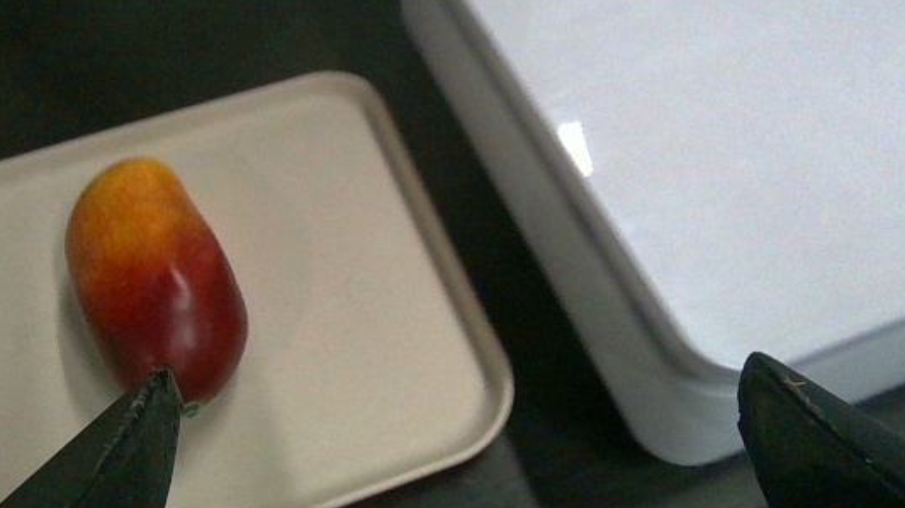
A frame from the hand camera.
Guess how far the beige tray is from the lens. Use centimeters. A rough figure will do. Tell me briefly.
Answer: In this image, the depth of the beige tray is roughly 28 centimetres.
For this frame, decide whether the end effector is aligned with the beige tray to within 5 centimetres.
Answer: No.
